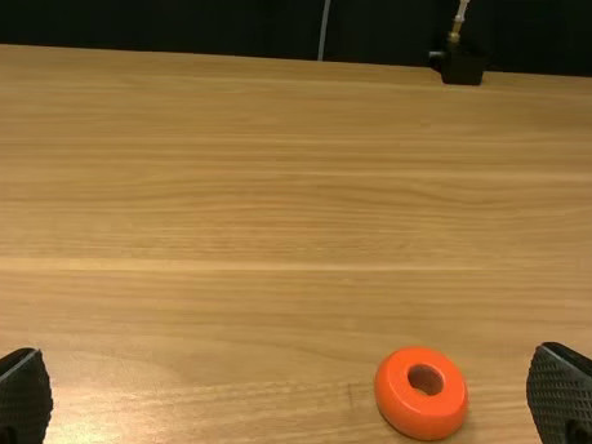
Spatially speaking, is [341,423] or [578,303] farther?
[578,303]

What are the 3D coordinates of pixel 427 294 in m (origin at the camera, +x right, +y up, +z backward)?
(0.080, -0.044, -0.312)

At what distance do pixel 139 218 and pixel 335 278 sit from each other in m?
0.137

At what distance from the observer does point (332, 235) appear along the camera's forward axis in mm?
347

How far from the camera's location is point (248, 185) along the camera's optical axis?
1.253 feet

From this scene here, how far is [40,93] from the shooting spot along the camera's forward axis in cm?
46.1

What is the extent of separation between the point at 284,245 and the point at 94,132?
20.4 cm

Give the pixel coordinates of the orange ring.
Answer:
(421, 394)

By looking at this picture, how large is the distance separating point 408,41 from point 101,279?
55.5 cm

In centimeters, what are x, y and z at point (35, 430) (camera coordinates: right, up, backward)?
(-4.0, -3.2, -7.8)

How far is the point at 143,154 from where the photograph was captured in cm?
40.0

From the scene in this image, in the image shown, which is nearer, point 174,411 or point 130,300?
point 174,411

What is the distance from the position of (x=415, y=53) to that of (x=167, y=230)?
506 millimetres

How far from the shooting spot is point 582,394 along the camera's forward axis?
0.070 m

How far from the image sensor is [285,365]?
0.262m

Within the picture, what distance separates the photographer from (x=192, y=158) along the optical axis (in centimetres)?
40.3

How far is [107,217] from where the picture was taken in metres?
0.336

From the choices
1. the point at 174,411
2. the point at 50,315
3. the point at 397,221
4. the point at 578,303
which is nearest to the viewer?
the point at 174,411
